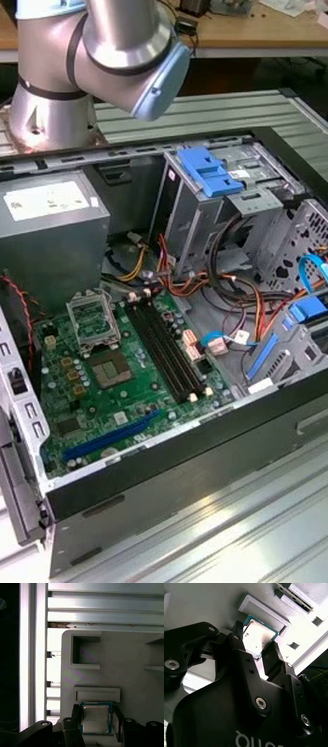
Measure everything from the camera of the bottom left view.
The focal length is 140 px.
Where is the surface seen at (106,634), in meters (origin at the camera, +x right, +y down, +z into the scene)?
(0.032, -0.040, 0.174)

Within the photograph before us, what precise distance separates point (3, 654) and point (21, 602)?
0.996 meters

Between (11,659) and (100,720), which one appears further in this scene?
(11,659)

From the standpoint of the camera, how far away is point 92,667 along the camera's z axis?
138mm

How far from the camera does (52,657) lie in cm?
18.6

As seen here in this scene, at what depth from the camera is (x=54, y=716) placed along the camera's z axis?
0.617 ft

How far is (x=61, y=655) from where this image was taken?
7.02 inches

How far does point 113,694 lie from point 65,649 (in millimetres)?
83

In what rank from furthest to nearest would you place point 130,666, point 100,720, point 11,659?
point 11,659 > point 130,666 > point 100,720

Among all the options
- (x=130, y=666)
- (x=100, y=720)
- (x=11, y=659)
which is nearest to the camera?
(x=100, y=720)

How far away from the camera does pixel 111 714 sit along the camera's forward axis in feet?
0.491

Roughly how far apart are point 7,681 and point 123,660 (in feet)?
3.549

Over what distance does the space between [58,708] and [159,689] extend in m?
0.139

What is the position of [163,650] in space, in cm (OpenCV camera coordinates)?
(10.6, -1.8, 16.9)

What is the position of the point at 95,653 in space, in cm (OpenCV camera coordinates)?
(1.8, -1.5, 17.5)

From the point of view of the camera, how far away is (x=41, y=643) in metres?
0.186

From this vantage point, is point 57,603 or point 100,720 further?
point 57,603

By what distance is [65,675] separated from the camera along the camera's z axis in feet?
0.582

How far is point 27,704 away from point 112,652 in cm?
13.5

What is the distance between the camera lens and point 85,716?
153mm

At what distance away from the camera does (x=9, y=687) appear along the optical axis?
3.453 feet

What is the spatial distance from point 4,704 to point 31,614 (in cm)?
108.7
